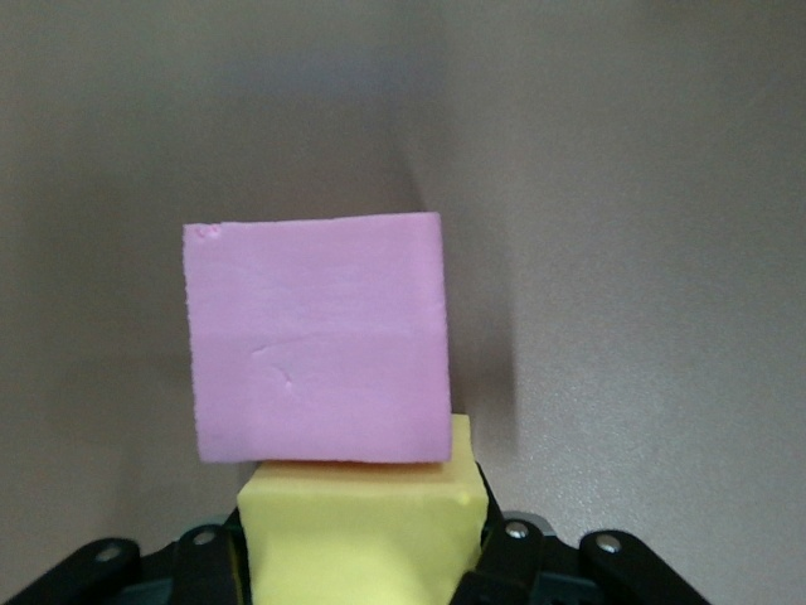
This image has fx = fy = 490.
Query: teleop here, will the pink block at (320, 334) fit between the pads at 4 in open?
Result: Yes.
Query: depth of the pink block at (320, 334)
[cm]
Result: The depth is 11.8 cm.
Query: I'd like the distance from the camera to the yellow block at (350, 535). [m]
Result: The camera is 0.110 m from the yellow block at (350, 535).
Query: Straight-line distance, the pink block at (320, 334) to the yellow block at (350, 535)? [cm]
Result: Looks like 4.6 cm.
